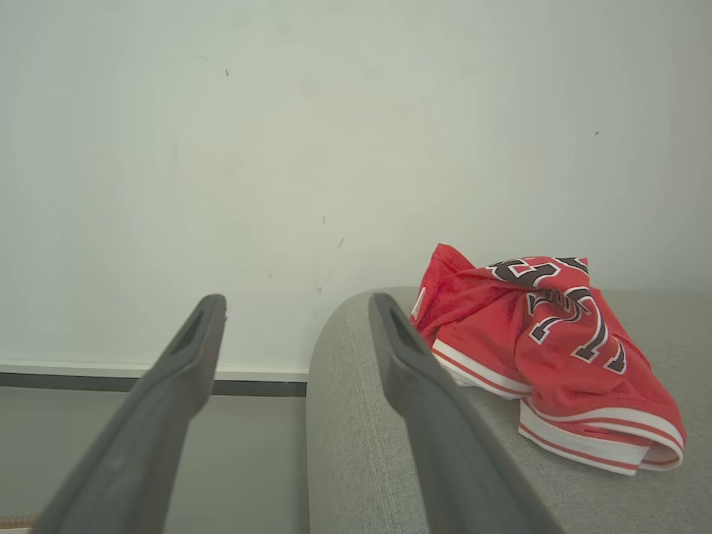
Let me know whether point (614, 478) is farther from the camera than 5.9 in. Yes.
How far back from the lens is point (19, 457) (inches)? 19.3 in.
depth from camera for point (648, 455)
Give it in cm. 23.9 cm.
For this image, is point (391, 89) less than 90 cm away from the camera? Yes.
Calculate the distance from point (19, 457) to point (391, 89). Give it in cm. 82.8 cm.
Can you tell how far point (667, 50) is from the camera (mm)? 557 mm.
